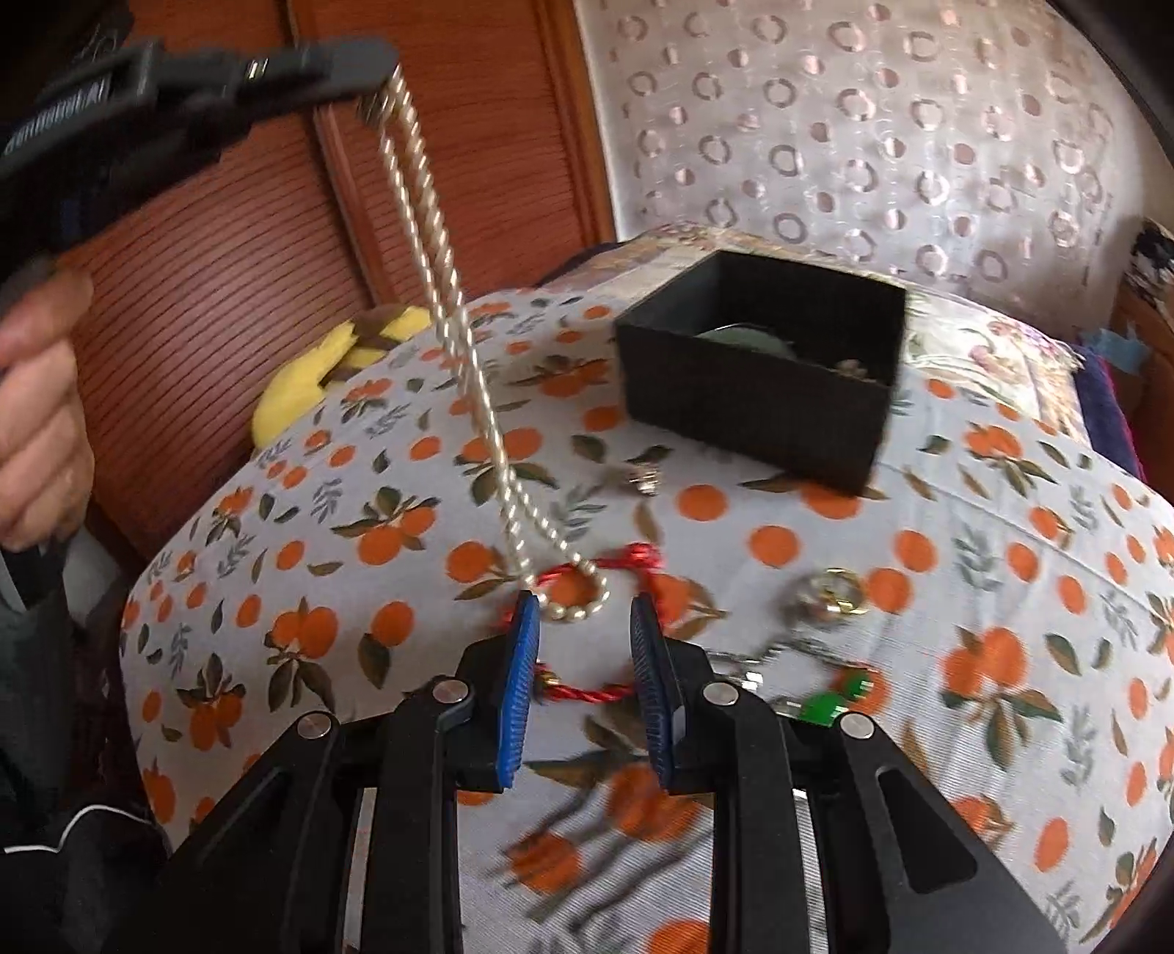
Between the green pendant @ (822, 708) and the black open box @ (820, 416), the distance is 10.8 cm.
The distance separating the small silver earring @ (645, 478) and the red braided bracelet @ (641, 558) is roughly 4.1 cm.
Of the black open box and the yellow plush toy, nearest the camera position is the black open box.
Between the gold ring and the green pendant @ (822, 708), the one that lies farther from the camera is the gold ring.
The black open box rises 5.7 cm from the work surface.
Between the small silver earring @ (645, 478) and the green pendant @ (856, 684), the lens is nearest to the green pendant.
